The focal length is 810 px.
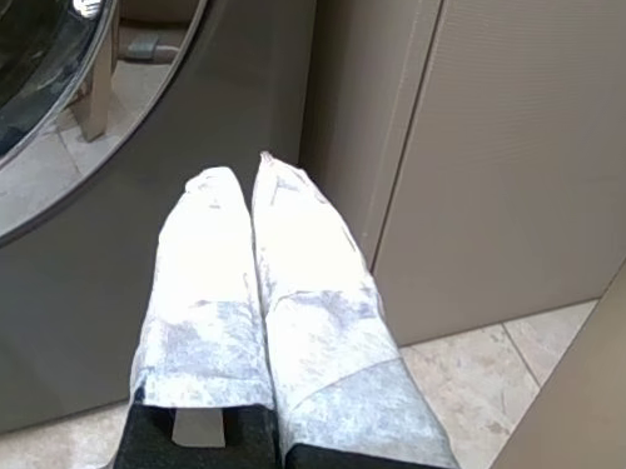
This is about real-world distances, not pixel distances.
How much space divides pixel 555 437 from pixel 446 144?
0.371 m

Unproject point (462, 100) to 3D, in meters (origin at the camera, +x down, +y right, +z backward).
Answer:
(-0.100, 0.107, -0.627)

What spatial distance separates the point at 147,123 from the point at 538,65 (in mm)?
290

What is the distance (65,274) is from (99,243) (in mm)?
43

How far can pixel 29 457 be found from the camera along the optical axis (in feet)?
2.573

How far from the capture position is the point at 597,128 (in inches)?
28.07

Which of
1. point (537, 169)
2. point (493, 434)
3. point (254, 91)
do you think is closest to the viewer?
point (254, 91)

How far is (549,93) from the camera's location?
654 millimetres

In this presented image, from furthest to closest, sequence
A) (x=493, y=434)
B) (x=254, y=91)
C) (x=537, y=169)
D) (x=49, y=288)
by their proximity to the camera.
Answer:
(x=493, y=434), (x=537, y=169), (x=49, y=288), (x=254, y=91)

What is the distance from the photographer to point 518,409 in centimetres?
88.8

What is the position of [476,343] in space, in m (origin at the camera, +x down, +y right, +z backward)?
(0.117, 0.171, -0.928)

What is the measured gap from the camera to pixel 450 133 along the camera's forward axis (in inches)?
25.66

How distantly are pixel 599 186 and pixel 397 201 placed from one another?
206mm

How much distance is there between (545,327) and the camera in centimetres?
95.3

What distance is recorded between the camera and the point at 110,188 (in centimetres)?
57.7

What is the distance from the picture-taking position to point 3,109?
490mm

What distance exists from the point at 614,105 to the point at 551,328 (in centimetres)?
32.8

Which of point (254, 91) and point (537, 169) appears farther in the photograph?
point (537, 169)

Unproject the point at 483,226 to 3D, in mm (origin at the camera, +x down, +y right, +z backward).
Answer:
(-8, 150, -774)

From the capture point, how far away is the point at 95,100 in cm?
50.2

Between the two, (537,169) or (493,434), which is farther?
(493,434)

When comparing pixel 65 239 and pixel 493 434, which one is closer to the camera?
pixel 65 239

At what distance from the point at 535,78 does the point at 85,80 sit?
33.5 cm
